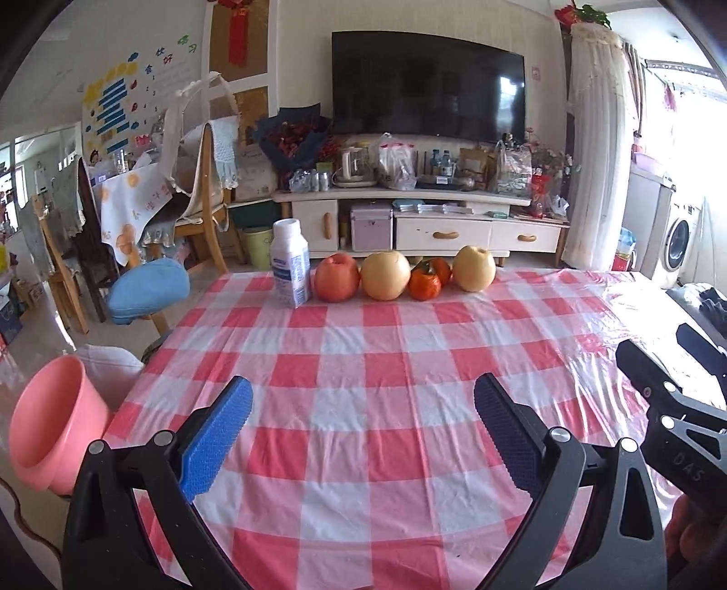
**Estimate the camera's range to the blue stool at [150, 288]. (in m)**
Approximately 0.578m.

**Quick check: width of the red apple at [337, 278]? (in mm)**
Maybe 78mm.

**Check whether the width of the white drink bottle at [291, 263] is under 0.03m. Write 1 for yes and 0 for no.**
0

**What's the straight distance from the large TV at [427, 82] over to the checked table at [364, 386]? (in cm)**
I'd say 168.1cm.

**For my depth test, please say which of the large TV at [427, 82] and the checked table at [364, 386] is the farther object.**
It's the large TV.

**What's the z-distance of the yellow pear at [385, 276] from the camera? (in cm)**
I'd say 41.7cm.

